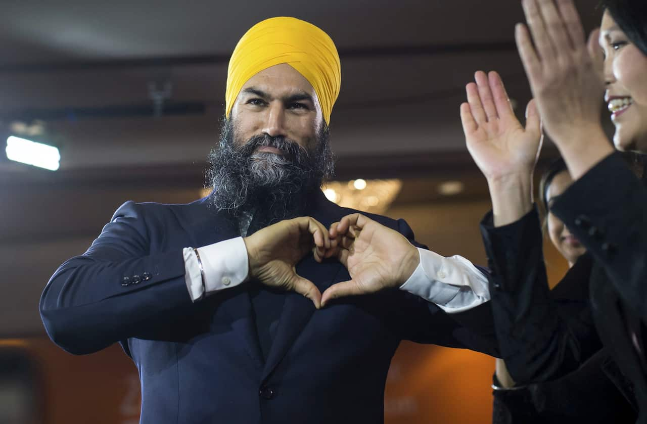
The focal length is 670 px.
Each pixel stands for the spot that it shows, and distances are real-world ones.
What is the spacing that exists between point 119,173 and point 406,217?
11.3 feet

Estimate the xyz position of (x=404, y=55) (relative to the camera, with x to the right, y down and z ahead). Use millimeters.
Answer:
(563, -1094, 4652)

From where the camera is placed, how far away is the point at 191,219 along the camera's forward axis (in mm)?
1880

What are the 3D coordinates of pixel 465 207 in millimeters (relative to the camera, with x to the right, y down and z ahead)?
(1691, -48, 7914)

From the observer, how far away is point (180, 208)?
1.91 meters

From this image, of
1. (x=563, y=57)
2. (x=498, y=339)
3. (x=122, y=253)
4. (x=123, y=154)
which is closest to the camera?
(x=563, y=57)

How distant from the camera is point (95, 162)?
6082 mm

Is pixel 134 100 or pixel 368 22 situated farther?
pixel 134 100

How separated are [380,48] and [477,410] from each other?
2.66 m

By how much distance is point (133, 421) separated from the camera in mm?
4910

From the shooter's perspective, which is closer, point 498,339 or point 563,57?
point 563,57

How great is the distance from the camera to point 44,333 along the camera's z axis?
5.79 meters

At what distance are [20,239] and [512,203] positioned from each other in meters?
7.50

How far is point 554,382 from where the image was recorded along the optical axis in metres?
1.93

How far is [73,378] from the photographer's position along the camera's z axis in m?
5.08

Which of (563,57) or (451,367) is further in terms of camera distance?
(451,367)

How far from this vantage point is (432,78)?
16.7ft

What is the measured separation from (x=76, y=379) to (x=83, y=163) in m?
2.01

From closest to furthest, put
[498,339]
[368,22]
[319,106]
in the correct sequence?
[498,339] < [319,106] < [368,22]

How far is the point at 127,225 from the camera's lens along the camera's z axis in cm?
181

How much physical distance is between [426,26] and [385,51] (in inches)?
15.0

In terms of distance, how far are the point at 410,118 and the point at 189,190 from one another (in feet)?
7.65

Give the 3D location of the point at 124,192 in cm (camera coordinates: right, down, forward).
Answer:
(-199, -19, 663)
